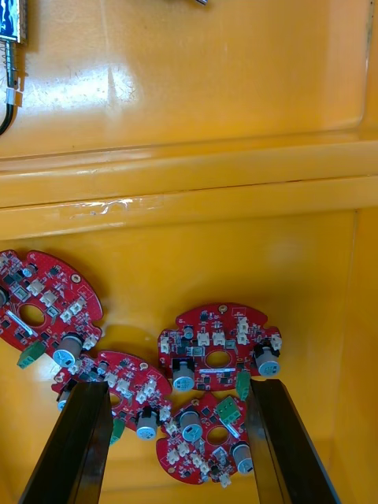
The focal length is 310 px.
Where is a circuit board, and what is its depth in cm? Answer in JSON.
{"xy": [194, 336], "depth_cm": 22.8}
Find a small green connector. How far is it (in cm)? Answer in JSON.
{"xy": [35, 350], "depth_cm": 22.6}
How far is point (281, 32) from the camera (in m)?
0.178
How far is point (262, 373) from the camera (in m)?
0.227
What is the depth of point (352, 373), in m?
0.237
